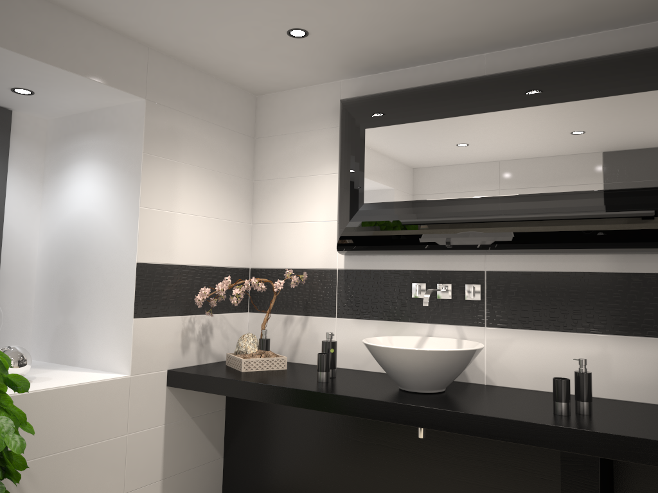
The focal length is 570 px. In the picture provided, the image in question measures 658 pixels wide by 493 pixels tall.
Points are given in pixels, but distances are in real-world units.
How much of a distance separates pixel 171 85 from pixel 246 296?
4.41 feet

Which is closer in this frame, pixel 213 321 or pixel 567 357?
pixel 567 357

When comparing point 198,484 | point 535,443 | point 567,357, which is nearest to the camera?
point 535,443

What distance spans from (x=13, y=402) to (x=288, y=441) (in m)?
1.50

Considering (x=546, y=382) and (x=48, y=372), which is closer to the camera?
(x=546, y=382)

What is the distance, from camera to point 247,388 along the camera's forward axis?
8.93 feet

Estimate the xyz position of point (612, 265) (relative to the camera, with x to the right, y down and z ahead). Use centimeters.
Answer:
(127, 17, 255)

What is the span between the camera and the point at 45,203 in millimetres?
3305

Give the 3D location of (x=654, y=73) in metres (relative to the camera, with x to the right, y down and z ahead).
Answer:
(1.32, -0.63, 2.31)

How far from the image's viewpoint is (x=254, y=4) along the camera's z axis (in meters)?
2.49

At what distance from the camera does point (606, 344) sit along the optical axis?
253 cm

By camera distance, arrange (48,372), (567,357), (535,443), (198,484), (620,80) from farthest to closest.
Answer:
1. (198,484)
2. (48,372)
3. (567,357)
4. (620,80)
5. (535,443)

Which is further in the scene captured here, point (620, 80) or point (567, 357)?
point (567, 357)

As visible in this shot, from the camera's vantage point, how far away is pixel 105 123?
3.09m

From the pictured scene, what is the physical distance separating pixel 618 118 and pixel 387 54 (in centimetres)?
119

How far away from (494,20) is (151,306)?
7.11 ft

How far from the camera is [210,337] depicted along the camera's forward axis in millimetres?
3292

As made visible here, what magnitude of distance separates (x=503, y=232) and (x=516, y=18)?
96 cm

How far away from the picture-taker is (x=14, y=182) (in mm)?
3193

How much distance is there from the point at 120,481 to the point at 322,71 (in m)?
2.39

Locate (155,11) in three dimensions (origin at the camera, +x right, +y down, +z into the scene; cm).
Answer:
(-78, -98, 257)

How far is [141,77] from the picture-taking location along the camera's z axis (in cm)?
292

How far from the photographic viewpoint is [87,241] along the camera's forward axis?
121 inches
